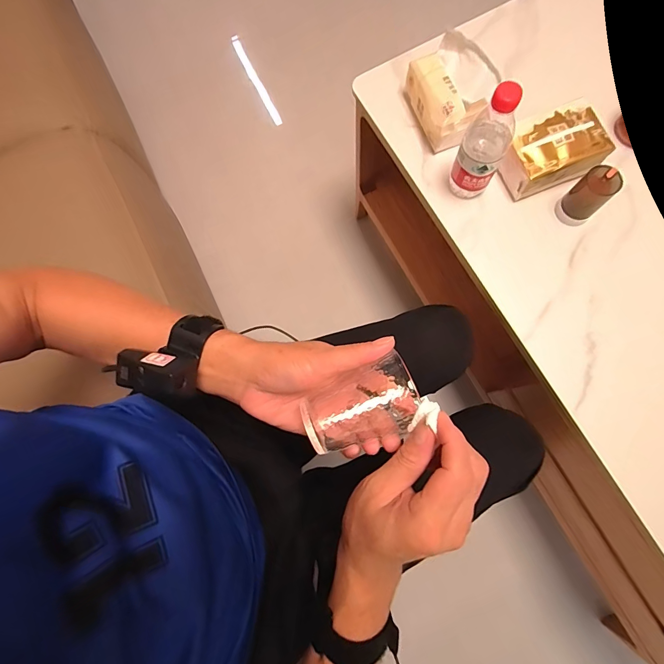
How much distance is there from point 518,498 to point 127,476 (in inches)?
77.20

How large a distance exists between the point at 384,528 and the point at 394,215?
805mm

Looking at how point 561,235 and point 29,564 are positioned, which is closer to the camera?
point 29,564

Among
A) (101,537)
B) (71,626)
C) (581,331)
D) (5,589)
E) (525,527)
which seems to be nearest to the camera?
(5,589)

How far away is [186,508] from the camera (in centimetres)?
34.3

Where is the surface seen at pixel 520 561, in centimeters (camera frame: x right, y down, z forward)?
(91.6, 111.9, 179.4)

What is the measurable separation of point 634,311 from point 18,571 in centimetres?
73.4

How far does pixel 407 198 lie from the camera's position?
2.948 feet

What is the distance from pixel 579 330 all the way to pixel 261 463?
48.4 centimetres

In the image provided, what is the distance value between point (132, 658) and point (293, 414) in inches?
7.99

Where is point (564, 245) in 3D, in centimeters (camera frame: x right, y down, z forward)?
(36.1, -13.4, 57.1)

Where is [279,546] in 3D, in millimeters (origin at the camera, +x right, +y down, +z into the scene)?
(-59, 240, 412)

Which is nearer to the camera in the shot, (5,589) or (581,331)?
(5,589)

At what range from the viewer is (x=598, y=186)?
508mm

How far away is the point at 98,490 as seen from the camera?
291mm

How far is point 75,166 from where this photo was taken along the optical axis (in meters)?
0.745

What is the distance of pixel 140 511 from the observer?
308 millimetres

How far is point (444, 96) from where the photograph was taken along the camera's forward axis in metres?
0.568

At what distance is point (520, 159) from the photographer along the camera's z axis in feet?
1.751

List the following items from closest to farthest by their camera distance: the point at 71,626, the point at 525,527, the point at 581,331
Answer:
the point at 71,626 → the point at 581,331 → the point at 525,527

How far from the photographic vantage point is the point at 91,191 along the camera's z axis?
0.798m

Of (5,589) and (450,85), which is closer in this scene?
(5,589)

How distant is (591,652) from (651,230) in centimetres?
153.2
